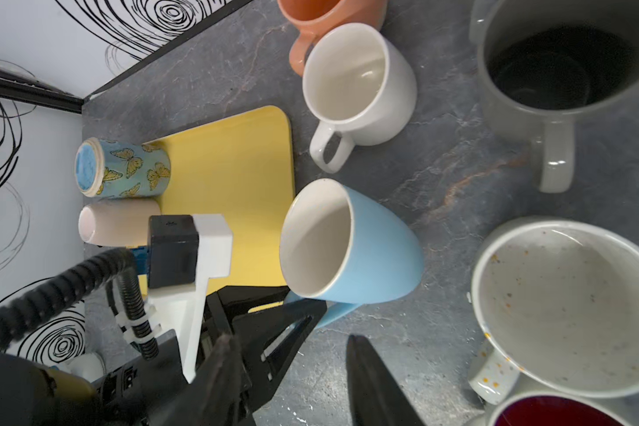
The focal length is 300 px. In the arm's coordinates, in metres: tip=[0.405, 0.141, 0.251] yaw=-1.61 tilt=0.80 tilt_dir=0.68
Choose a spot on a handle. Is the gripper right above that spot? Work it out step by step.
Handle: at (552, 160)
Spot straight below the gripper: (398, 275)
Error right in the image: about 0.088 m
Error up in the image: about 0.068 m
Image right, in the arm's axes = (cos(yaw), sin(yaw)) = (cos(-1.61), sin(-1.61)) = (-0.039, -0.999)
Image up, in the arm's axes = (-sin(yaw), cos(yaw)) = (0.999, -0.039)
Move = error right * image right + error up * image up = 0.088 * (-0.039, -0.999) + 0.068 * (0.999, -0.039) = (0.065, -0.091) m
New position = tip + move = (0.405, 0.141) + (0.065, -0.091) = (0.470, 0.050) m
Distance to move = sqrt(0.065^2 + (-0.091)^2) = 0.112 m
Lined up (within 0.02 m)? 0.112 >= 0.02, so no
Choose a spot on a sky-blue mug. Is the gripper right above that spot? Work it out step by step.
Sky-blue mug: at (352, 257)
Spot straight below the gripper: (398, 275)
Error right in the image: about -0.016 m
Error up in the image: about 0.015 m
Image right, in the arm's axes = (cos(yaw), sin(yaw)) = (cos(-1.61), sin(-1.61)) = (-0.039, -0.999)
Image up, in the arm's axes = (-sin(yaw), cos(yaw)) = (0.999, -0.039)
Move = error right * image right + error up * image up = -0.016 * (-0.039, -0.999) + 0.015 * (0.999, -0.039) = (0.016, 0.015) m
New position = tip + move = (0.405, 0.141) + (0.016, 0.015) = (0.421, 0.156) m
Distance to move = sqrt(0.016^2 + 0.015^2) = 0.022 m
Lined up (within 0.02 m)? 0.022 >= 0.02, so no
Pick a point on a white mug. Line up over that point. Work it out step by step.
White mug: at (581, 314)
Spot straight below the gripper: (398, 275)
Error right in the image: about 0.110 m
Error up in the image: about -0.031 m
Image right, in the arm's axes = (cos(yaw), sin(yaw)) = (cos(-1.61), sin(-1.61)) = (-0.039, -0.999)
Image up, in the arm's axes = (-sin(yaw), cos(yaw)) = (0.999, -0.039)
Move = error right * image right + error up * image up = 0.110 * (-0.039, -0.999) + (-0.031) * (0.999, -0.039) = (-0.035, -0.109) m
New position = tip + move = (0.405, 0.141) + (-0.035, -0.109) = (0.370, 0.032) m
Distance to move = sqrt((-0.035)^2 + (-0.109)^2) = 0.114 m
Lined up before moving (within 0.02 m)? 0.114 >= 0.02, so no
